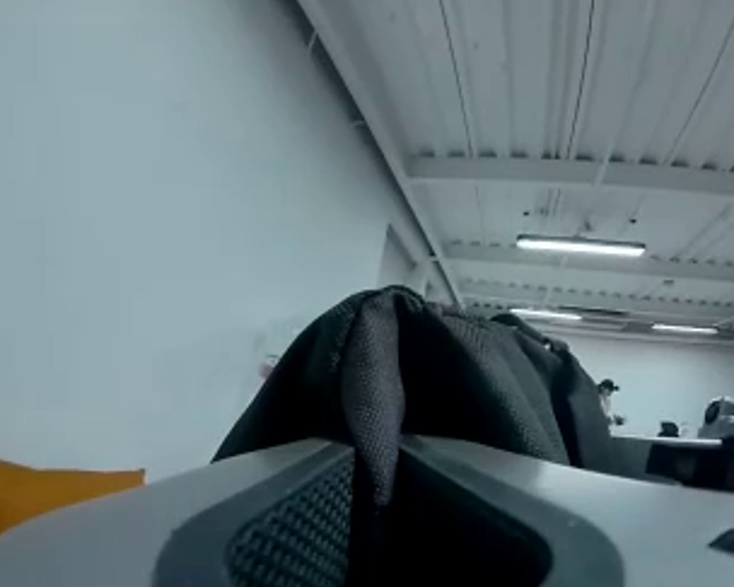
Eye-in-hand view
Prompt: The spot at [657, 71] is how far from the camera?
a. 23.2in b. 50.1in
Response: b

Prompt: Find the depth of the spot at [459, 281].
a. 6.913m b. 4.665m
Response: b

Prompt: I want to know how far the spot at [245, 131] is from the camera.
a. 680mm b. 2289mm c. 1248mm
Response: c

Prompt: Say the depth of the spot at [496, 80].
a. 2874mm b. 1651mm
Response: b

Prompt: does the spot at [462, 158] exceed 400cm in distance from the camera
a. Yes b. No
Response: b

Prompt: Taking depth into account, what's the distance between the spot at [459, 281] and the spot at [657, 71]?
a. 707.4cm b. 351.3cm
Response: b

